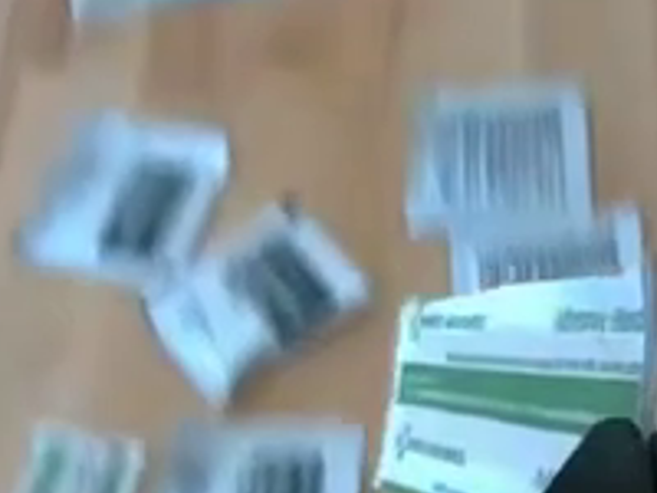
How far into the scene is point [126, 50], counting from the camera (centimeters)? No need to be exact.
40
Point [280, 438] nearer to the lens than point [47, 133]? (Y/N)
Y
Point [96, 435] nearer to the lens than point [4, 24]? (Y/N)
Y
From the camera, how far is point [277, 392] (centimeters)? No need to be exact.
31
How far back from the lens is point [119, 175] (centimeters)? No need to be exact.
37
